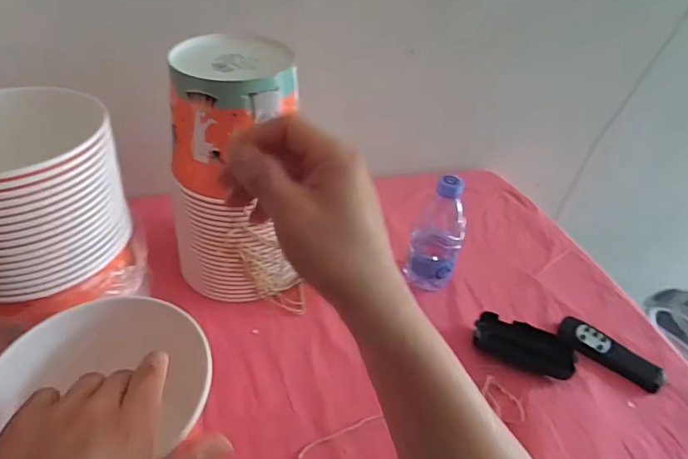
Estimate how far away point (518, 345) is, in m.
0.547
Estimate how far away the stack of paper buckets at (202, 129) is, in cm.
55.6
